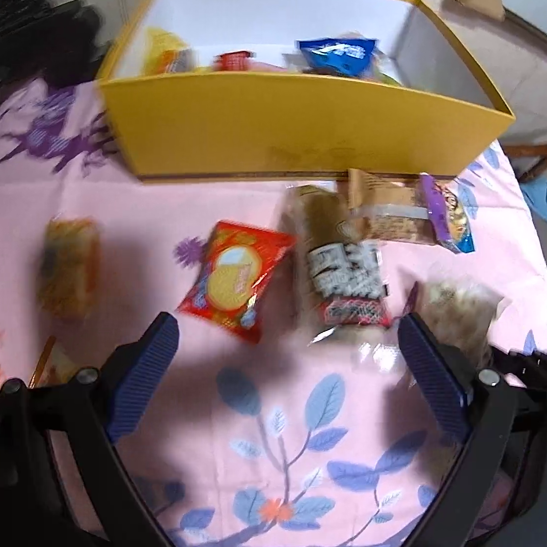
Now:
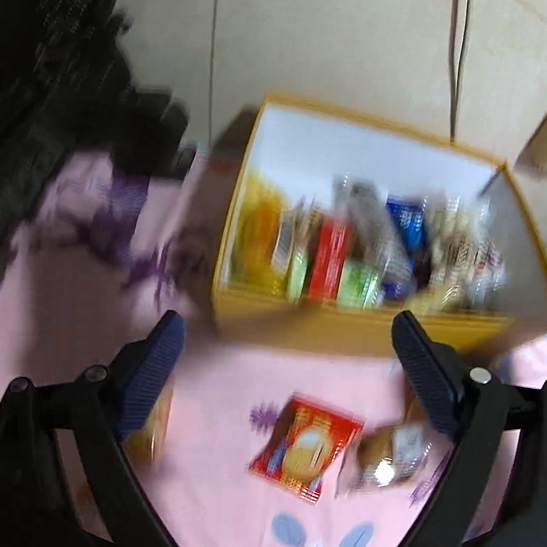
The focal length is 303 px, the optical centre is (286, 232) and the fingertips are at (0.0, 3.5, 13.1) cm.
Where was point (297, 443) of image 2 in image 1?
[219, 263]
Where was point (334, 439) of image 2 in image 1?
[262, 256]
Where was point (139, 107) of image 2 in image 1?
[54, 15]
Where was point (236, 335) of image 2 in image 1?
[155, 173]
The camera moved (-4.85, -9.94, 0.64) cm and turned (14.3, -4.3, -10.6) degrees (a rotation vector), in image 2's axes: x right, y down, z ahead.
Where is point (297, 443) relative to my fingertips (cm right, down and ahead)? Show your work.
In image 1: (219, 263)
Lens distortion: too large to triangulate
Depth ≈ 19.5 cm
Right of the camera ≈ 0.9 cm
Down from the camera ≈ 16.6 cm
From the fingertips = (right, down, depth) - fingertips = (0.9, 16.6, 19.5) - (0.0, 3.5, 13.1) = (0.9, 13.1, 6.4) cm
Would the fingertips close on that exact spot? no
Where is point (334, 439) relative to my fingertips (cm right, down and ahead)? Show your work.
In image 1: (262, 256)
Lens distortion: too large to triangulate
Depth ≈ 20.1 cm
Right of the camera ≈ 3.8 cm
Down from the camera ≈ 16.8 cm
From the fingertips = (right, down, depth) - fingertips = (3.8, 16.8, 20.1) - (0.0, 3.5, 13.1) = (3.8, 13.3, 7.0) cm
Would the fingertips close on that exact spot? no
